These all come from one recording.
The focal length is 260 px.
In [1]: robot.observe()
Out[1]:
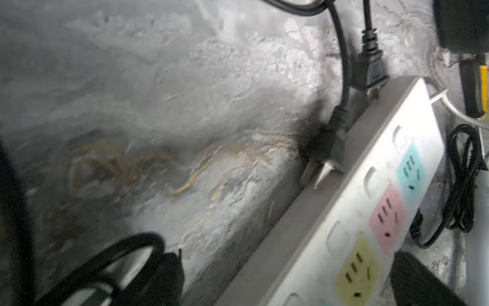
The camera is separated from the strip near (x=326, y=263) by 0.138 metres.
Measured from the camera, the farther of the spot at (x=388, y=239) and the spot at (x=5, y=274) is the spot at (x=388, y=239).
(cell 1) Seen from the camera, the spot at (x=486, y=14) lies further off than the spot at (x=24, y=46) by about 0.111 metres.
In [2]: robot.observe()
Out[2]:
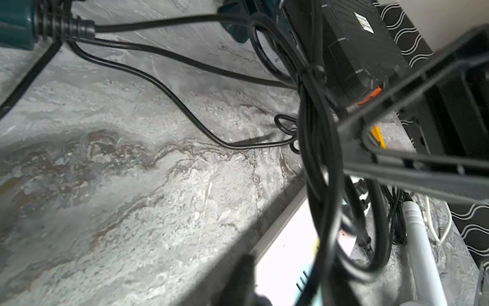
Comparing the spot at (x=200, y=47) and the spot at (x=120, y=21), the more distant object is the spot at (x=200, y=47).
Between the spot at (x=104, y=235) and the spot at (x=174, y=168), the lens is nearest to the spot at (x=104, y=235).
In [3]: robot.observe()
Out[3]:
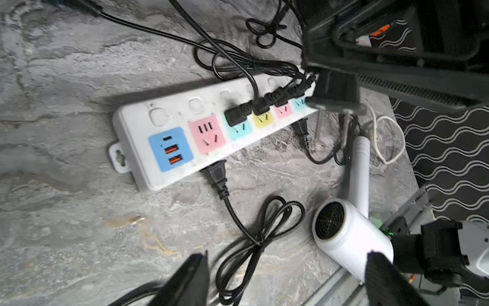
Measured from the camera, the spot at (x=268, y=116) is 0.343 metres away.
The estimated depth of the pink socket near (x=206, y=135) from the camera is 0.288 metres.
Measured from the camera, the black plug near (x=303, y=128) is 0.400 metres away.
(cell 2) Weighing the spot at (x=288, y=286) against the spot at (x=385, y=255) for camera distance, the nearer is the spot at (x=385, y=255).
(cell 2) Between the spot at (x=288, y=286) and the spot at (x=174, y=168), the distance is 0.130 metres.
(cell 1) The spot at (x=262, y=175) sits 0.152 metres from the camera.
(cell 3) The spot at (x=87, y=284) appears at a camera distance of 0.241 metres.
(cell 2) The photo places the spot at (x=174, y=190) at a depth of 0.229 metres.
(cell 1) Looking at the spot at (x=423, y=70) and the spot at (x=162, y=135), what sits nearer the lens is the spot at (x=162, y=135).
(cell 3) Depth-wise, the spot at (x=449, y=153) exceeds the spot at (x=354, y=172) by 0.172 metres.
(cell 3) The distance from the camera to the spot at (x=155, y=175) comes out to 0.253 metres.
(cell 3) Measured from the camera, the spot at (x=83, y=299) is 0.238 metres away.
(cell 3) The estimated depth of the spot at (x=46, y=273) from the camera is 0.230 metres.
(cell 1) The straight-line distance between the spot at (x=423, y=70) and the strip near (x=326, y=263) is 0.227 metres.
